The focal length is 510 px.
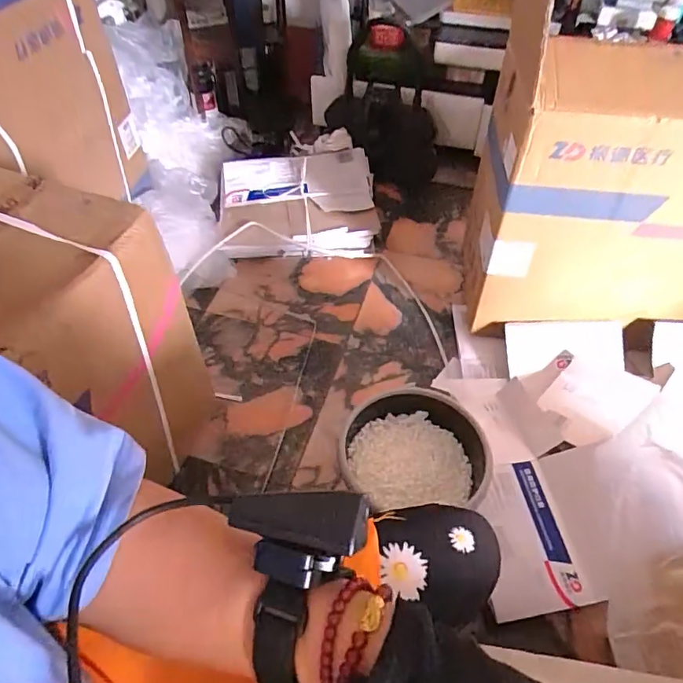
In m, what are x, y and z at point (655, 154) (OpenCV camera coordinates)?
(0.554, -0.331, 0.895)

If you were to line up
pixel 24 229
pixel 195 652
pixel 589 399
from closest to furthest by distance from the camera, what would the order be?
pixel 195 652 < pixel 24 229 < pixel 589 399

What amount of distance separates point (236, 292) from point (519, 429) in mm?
771

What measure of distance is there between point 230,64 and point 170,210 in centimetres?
66.8

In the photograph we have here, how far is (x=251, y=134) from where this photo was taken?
1618 millimetres

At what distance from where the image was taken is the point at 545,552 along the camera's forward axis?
2.904ft

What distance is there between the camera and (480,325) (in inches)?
48.27

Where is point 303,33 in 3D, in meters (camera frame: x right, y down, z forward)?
(-0.115, -0.939, 1.541)

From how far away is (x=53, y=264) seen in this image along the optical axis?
2.233ft

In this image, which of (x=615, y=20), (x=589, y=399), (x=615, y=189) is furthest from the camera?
(x=615, y=20)

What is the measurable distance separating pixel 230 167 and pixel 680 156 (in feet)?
3.637

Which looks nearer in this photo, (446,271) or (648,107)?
(648,107)

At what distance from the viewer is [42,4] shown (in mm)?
901

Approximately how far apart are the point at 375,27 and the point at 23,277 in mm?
1176

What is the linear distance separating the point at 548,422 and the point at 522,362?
0.207 metres

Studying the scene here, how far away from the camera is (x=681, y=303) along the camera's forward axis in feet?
3.601

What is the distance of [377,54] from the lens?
5.029 feet

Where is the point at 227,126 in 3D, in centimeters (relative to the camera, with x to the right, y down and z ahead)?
(-35.9, -67.7, 159.6)

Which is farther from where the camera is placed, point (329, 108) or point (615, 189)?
point (329, 108)

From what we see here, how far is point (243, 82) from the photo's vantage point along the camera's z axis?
1737mm

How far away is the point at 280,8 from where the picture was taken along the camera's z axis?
1.487 meters

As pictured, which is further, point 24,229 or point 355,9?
point 355,9

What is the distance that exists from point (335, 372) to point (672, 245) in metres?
0.747
